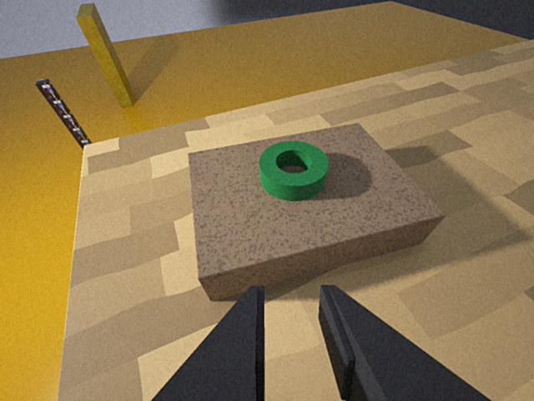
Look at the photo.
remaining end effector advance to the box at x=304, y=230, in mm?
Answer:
Roughly 101 millimetres ahead of the tips.
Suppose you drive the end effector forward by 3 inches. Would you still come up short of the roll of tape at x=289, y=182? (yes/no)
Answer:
Yes
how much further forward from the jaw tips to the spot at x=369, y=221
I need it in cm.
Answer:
10.6 centimetres more.
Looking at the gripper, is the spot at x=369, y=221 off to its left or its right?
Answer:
Confirmed: right.
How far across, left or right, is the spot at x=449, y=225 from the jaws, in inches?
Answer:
Something like 7.0 inches to the right.
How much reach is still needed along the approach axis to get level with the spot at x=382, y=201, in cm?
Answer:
I'd say 12.3 centimetres.
